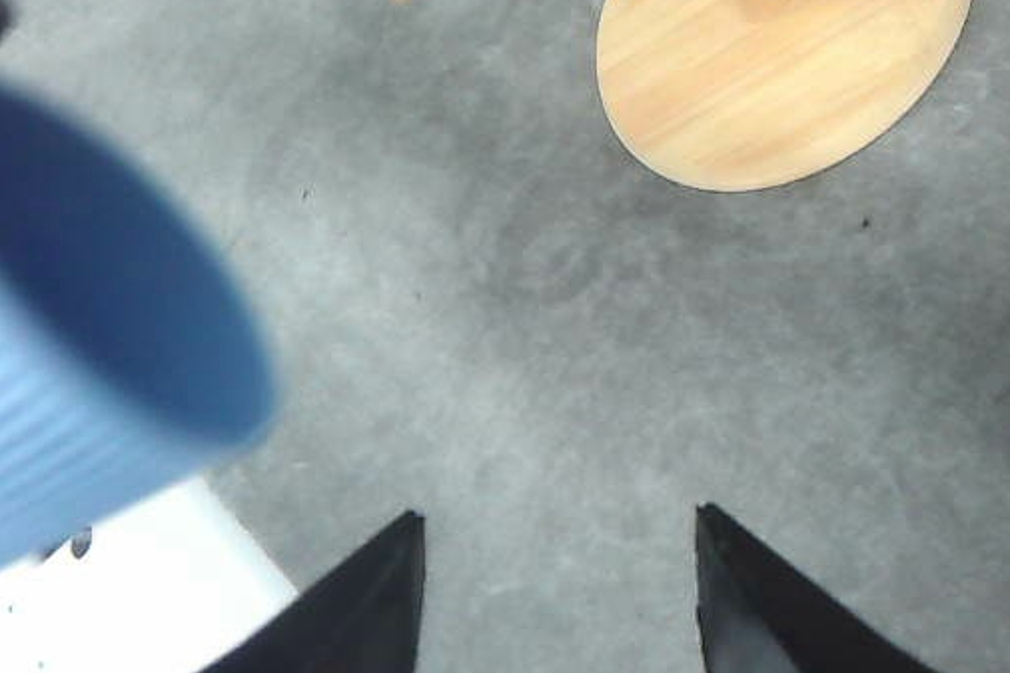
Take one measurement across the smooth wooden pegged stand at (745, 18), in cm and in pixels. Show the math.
Physical span ≈ 14.9 cm
Edge pixels: (601, 18), (965, 18)
Apparent span = 965 - 601 = 364 px
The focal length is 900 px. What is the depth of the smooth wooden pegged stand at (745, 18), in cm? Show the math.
Depth = focal length * physical span / apparent span = 900 * 14.9 / 364 = 36.8 cm
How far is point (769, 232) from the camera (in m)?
0.338
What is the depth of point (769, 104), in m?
0.341
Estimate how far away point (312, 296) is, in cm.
46.5
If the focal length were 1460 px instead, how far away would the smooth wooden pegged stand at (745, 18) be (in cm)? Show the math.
Depth = focal length * physical span / apparent span = 1460 * 14.9 / 364 = 59.8 cm
